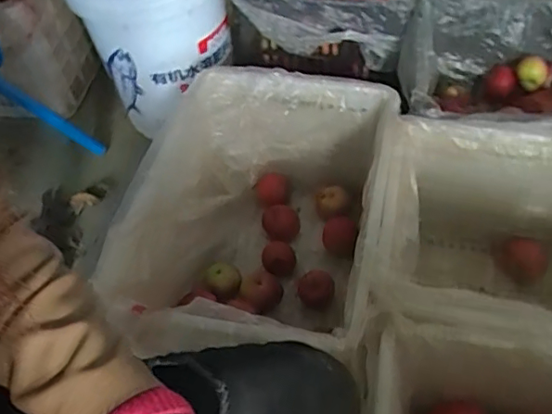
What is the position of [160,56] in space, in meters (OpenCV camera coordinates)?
(-0.217, -0.282, 1.084)

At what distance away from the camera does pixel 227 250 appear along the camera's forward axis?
99.7 cm

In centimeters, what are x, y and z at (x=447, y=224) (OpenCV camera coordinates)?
(30.6, 3.2, 95.1)

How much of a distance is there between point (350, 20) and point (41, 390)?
2.863ft

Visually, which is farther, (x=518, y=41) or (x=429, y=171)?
(x=518, y=41)

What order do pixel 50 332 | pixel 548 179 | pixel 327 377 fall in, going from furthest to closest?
1. pixel 548 179
2. pixel 327 377
3. pixel 50 332

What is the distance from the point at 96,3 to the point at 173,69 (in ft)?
0.561

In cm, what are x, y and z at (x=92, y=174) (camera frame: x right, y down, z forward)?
(-40.0, -6.8, 123.6)

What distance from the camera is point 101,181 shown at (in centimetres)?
122.3

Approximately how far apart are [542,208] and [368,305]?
39.7 centimetres

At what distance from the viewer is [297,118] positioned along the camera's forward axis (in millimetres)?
969

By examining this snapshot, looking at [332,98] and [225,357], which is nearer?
[225,357]

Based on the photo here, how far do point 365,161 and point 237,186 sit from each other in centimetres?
24.1

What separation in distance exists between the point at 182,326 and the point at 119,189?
0.604m

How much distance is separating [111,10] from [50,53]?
0.357m

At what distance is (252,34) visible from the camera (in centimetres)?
114.6

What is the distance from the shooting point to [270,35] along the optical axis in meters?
1.123

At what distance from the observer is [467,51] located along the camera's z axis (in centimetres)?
102.6

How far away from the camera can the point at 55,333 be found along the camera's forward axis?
13.76 inches

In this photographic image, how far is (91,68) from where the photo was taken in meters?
1.359

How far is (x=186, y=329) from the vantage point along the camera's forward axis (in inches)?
25.89

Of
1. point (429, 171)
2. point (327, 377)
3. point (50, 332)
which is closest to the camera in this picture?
point (50, 332)

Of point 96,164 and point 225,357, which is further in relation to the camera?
point 96,164
